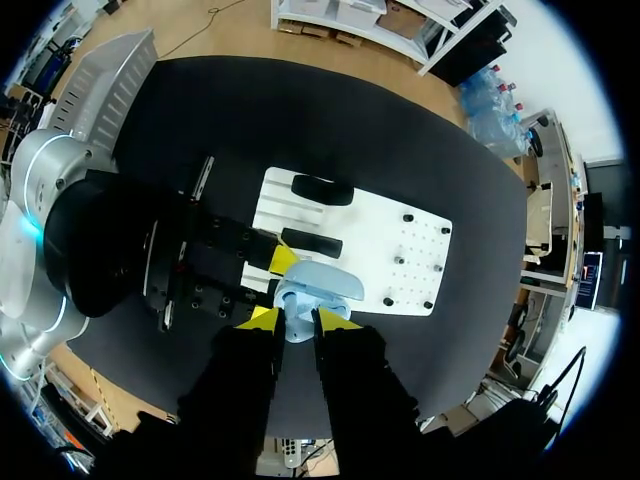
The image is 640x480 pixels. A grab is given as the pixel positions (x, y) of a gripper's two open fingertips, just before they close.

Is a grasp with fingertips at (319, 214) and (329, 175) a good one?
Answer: Yes

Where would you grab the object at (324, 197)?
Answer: [[314, 212], [323, 173]]

